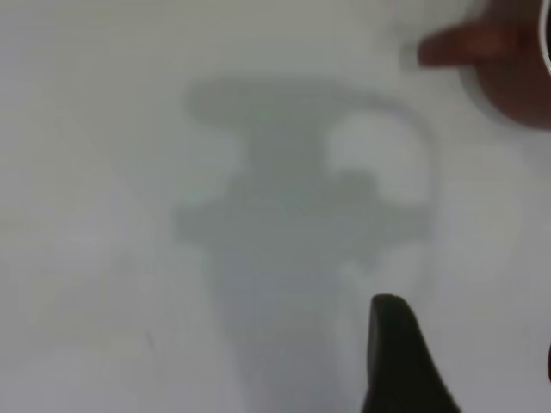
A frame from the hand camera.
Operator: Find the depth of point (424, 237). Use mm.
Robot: 346mm.
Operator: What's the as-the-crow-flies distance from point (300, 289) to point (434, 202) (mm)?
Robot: 105mm.
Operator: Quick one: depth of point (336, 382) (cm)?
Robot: 36.3cm.
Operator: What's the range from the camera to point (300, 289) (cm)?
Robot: 35.6cm.
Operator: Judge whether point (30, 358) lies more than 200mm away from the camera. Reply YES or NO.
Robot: YES.
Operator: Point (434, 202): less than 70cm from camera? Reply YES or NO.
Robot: YES.
